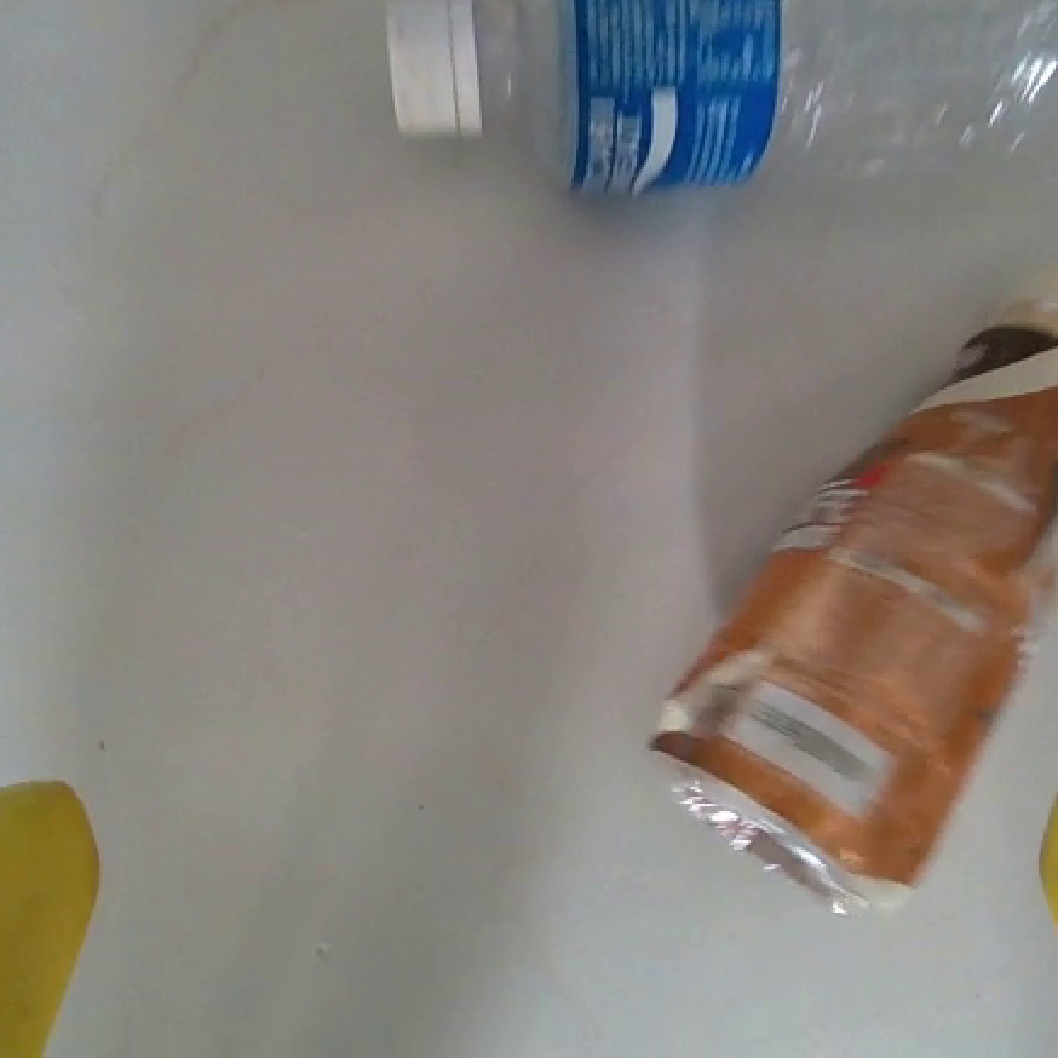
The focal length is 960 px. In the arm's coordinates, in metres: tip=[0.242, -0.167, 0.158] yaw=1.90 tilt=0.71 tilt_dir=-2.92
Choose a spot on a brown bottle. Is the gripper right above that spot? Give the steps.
Brown bottle: at (831, 717)
Spot straight below the gripper: (516, 767)
Error right in the picture ≈ 0.057 m
Error up in the picture ≈ 0.010 m
Picture right, in the arm's axes = (cos(yaw), sin(yaw)) = (cos(1.90), sin(1.90)) = (-0.323, 0.946)
Picture up, in the arm's axes = (-sin(yaw), cos(yaw)) = (-0.946, -0.323)
Move = error right × picture right + error up × picture up = 0.057 × (-0.323, 0.946) + 0.010 × (-0.946, -0.323) = (-0.028, 0.051) m
Target = tip + move = (0.242, -0.167) + (-0.028, 0.051) = (0.214, -0.116) m
Length of the move = √((-0.028)² + 0.051²) = 0.058 m
Lined up (within 0.02 m)? 0.058 ≥ 0.02, so no
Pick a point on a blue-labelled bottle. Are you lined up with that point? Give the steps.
Blue-labelled bottle: at (708, 47)
Spot straight below the gripper: (516, 767)
Error right in the picture ≈ 0.040 m
Error up in the picture ≈ 0.154 m
Picture right, in the arm's axes = (cos(yaw), sin(yaw)) = (cos(1.90), sin(1.90)) = (-0.323, 0.946)
Picture up, in the arm's axes = (-sin(yaw), cos(yaw)) = (-0.946, -0.323)
Move = error right × picture right + error up × picture up = 0.040 × (-0.323, 0.946) + 0.154 × (-0.946, -0.323) = (-0.159, -0.012) m
Target = tip + move = (0.242, -0.167) + (-0.159, -0.012) = (0.083, -0.179) m
Length of the move = √((-0.159)² + (-0.012)²) = 0.159 m
Lined up (within 0.02 m)? 0.159 ≥ 0.02, so no
